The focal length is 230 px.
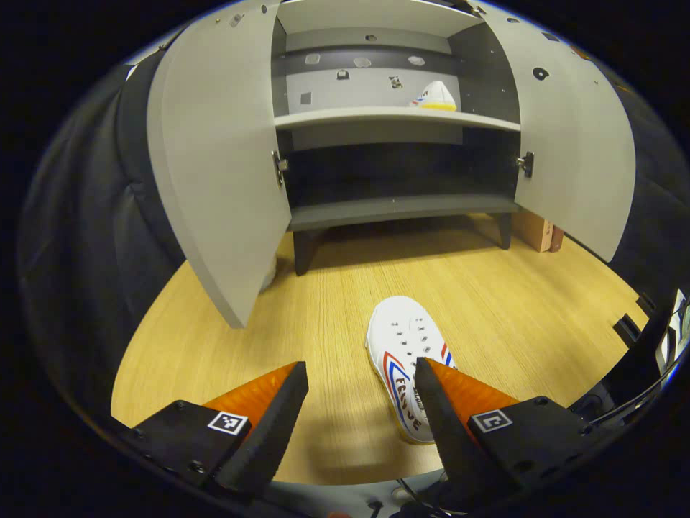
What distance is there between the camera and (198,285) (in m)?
0.473

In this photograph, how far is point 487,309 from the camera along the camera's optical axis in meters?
0.314

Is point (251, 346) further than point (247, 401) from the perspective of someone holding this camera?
Yes

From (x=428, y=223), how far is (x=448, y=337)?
1.279 feet

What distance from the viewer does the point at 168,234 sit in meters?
0.720

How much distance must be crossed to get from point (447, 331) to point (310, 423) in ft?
0.765

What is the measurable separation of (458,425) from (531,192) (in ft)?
1.404

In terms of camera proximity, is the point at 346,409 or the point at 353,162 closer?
the point at 346,409

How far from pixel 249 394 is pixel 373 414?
0.611 feet

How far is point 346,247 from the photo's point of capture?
0.518 m

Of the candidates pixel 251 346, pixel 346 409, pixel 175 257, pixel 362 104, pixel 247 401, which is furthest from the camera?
pixel 175 257

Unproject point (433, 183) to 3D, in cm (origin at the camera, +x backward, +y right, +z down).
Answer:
(-51.5, 21.6, -21.6)

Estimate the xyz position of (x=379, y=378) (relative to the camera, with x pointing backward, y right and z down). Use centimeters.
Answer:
(-24.9, 4.1, 17.0)

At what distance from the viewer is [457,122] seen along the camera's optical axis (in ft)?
1.178

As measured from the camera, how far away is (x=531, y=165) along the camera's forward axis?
278 mm

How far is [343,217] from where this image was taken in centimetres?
37.5

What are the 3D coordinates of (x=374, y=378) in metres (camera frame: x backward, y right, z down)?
(-0.250, 0.035, 0.169)

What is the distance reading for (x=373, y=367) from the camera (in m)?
0.263

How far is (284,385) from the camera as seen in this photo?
0.353 ft

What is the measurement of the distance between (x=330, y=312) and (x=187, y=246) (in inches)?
10.27

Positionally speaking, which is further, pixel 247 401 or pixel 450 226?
pixel 450 226

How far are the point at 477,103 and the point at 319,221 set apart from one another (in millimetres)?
585

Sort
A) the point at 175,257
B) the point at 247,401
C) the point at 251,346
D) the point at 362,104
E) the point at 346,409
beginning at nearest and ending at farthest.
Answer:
the point at 247,401 → the point at 346,409 → the point at 251,346 → the point at 362,104 → the point at 175,257
